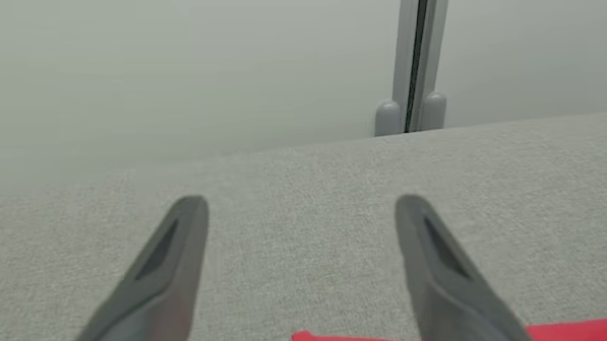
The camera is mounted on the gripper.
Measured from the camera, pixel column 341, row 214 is 35.5 cm away.
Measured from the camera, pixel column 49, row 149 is 72.8 cm away.
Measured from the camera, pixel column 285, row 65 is 72.5 cm away.
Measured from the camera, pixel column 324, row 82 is 75.2 cm away.
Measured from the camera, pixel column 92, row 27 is 64.6 cm away.
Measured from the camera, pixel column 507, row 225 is 33.3 cm away.
